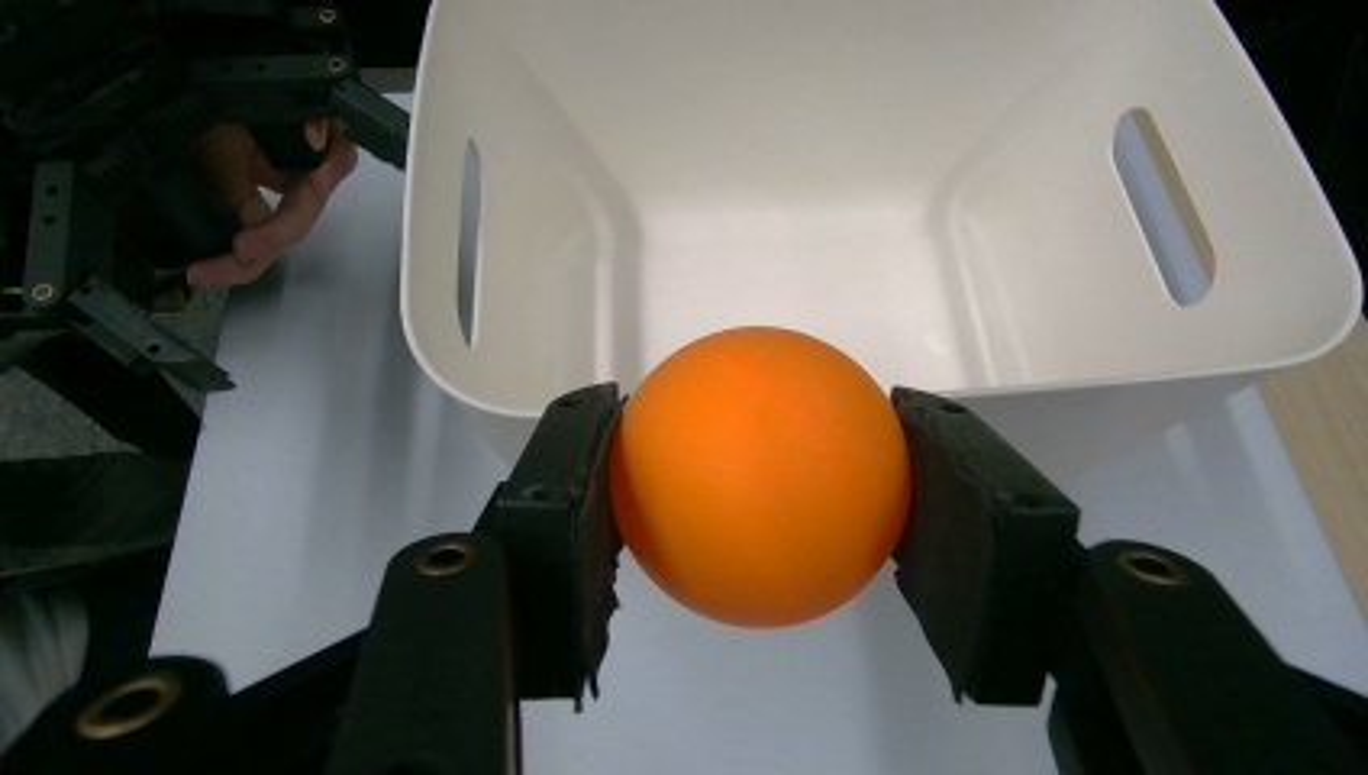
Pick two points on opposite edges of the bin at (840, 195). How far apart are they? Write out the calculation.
Real size ≈ 25.9 cm
Edge pixels: (404, 229), (1337, 229)
Apparent size = 1337 - 404 = 933 px
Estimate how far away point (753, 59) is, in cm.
29.5
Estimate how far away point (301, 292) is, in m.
0.350
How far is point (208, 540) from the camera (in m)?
0.300
